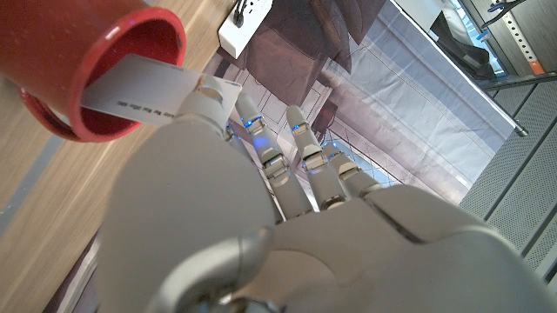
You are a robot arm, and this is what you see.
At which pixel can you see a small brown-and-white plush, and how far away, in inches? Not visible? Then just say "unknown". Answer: unknown
Point to a white power strip. Not visible? Then just say "unknown". Answer: (248, 21)
Where in the image can you see the red cup? Not visible? Then just say "unknown". Answer: (48, 83)
